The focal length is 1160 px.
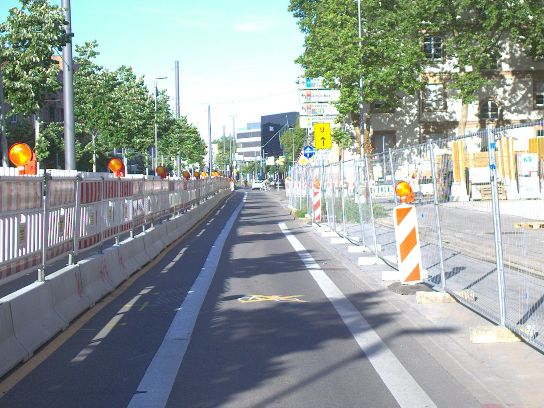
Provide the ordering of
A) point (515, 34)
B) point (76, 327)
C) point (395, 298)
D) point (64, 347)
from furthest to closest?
1. point (515, 34)
2. point (395, 298)
3. point (76, 327)
4. point (64, 347)

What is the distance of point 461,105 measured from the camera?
250ft

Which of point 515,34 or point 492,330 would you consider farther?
point 515,34

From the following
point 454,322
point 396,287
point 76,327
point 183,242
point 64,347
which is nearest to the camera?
point 64,347

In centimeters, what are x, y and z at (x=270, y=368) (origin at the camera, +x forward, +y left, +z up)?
(967, 2, -136)

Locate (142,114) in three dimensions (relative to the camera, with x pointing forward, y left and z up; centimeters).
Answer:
(4737, 525, 361)

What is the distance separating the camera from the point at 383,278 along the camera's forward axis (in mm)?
18547

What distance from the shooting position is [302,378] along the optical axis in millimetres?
9121

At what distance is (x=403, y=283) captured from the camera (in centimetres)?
1765

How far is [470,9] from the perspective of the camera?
76122 millimetres

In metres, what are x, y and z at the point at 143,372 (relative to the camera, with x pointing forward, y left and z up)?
(9.43, 1.04, -1.36)

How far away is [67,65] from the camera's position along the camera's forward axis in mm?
28985

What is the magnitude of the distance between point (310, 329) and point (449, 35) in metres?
66.3

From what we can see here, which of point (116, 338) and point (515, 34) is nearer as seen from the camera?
point (116, 338)

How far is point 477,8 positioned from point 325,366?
60010mm

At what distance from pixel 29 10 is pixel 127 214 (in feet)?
37.2

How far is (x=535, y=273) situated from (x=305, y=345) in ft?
25.4

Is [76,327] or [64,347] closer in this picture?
[64,347]

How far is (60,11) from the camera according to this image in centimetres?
2751

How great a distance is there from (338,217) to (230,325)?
23230 millimetres

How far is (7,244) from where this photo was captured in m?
9.50

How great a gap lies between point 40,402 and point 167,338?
3266 mm

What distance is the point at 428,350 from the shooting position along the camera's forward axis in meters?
10.8
